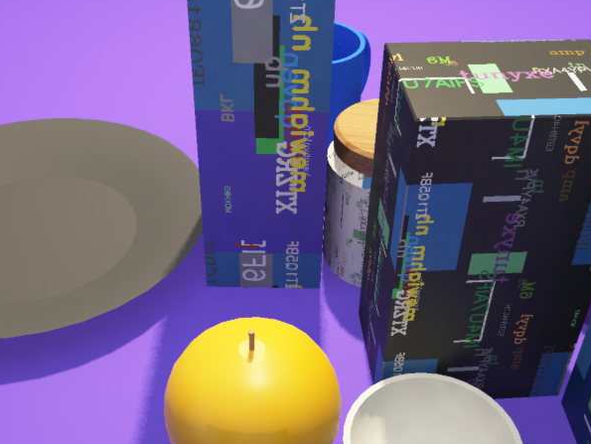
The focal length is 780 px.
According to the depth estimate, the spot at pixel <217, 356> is 324 millimetres from the camera.
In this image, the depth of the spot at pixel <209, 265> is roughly 449 millimetres.
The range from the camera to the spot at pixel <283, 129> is 392 millimetres.
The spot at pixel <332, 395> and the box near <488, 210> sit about 102 millimetres from each other.
